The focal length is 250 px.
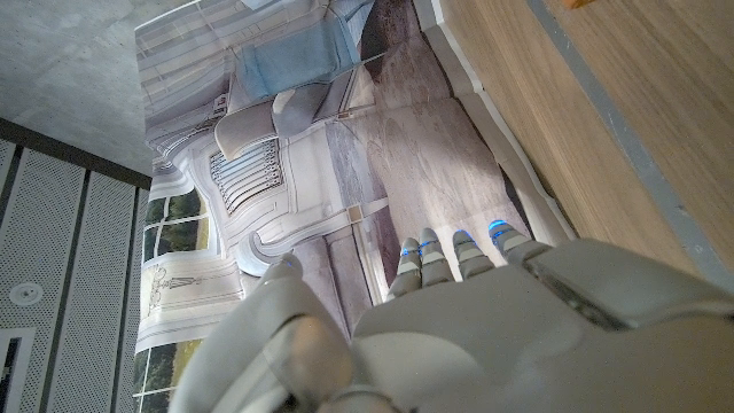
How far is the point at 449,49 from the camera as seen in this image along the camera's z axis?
0.537 metres

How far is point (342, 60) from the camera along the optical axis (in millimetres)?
656

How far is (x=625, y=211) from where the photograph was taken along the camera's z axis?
221mm

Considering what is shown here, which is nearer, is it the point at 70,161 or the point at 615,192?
the point at 615,192

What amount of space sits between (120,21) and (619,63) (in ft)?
3.900

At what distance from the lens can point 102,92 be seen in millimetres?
950

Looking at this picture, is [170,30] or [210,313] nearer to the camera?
[210,313]

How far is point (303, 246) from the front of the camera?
0.445 metres

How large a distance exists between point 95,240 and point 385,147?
1.410 meters

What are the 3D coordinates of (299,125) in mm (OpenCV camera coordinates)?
(-137, -172, 509)

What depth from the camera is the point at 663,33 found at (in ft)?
0.494

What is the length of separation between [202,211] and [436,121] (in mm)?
619

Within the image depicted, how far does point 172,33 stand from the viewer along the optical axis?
757 mm

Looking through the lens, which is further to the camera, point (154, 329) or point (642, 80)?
point (154, 329)

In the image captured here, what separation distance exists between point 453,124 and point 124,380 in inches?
59.84

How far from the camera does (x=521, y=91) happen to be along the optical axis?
0.338 meters

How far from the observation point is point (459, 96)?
0.462 metres

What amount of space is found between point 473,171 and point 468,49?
27.5cm

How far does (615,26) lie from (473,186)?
197 millimetres

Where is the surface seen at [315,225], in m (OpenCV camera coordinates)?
(-0.091, 0.010, 0.444)

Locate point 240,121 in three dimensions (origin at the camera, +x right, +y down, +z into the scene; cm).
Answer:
(-29.9, -21.1, 59.3)

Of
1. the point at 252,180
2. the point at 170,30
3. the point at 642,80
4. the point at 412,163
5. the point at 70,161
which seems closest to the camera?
the point at 642,80

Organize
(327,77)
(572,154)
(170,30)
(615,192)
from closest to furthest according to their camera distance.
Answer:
(615,192)
(572,154)
(327,77)
(170,30)
